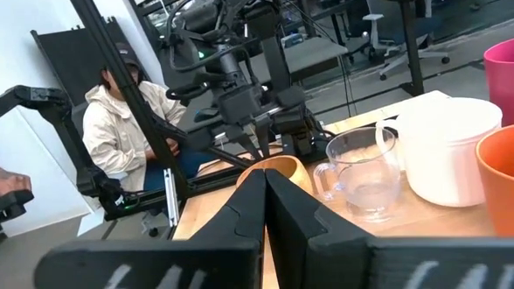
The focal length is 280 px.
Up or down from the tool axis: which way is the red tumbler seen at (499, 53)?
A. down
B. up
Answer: B
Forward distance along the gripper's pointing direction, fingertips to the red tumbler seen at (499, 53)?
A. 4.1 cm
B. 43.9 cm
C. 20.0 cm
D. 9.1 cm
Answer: C
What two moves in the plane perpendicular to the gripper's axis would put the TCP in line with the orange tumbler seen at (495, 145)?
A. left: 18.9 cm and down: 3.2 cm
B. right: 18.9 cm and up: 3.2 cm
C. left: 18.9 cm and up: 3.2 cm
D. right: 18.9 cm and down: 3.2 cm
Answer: D
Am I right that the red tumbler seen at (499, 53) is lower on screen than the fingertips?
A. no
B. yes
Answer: A
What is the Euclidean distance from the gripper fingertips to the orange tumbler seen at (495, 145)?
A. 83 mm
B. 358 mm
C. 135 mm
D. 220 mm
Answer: D
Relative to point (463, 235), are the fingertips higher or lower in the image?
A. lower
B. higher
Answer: B
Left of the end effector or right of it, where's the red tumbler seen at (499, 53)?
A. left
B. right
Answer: B
